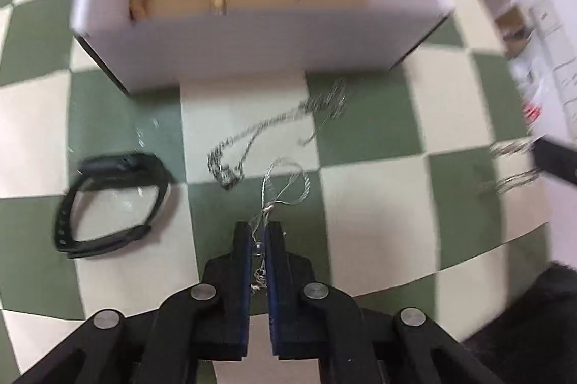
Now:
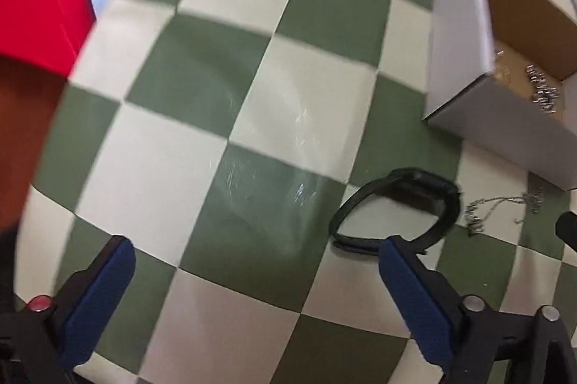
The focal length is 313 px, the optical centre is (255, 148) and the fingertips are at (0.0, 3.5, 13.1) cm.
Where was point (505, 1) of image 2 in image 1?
out of view
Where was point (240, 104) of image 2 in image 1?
out of view
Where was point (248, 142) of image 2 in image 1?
out of view
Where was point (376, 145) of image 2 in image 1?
[78, 144]
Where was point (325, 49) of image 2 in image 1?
[29, 76]
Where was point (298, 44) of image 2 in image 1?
[10, 86]
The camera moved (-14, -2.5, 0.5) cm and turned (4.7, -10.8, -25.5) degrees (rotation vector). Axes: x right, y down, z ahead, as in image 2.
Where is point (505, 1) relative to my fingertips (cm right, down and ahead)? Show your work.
In image 1: out of view, so can't triangulate
Estimated depth ≈ 17.0 cm
Right of the camera ≈ 20.1 cm
Down from the camera ≈ -11.9 cm
Offset = (right, down, depth) − fingertips = (20.1, -11.9, 17.0) − (0.0, 3.5, 13.1) = (20.1, -15.4, 3.9) cm
Between the fingers? no
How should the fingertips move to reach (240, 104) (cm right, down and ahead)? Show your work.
In image 1: out of view, so can't triangulate
Estimated depth ≈ 19.2 cm
Right of the camera = (x − centre x) × depth ÷ focal length = (240 − 255) × 19.2 ÷ 313 = -0.9 cm
Down from the camera = (y − centre y) × depth ÷ focal length = (104 − 148) × 19.2 ÷ 313 = -2.7 cm
Offset = (right, down, depth) − fingertips = (-0.9, -2.7, 19.2) − (0.0, 3.5, 13.1) = (-0.9, -6.2, 6.1) cm
Between the fingers? no
